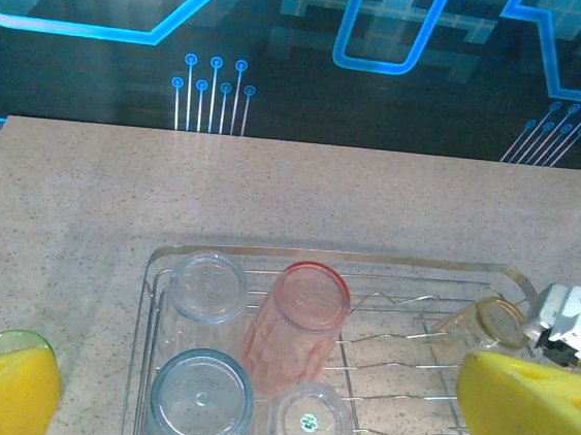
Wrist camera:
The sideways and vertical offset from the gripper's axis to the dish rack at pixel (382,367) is 0.144 meters right and 0.278 meters down.
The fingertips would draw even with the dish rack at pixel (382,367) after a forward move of 0.267 meters.
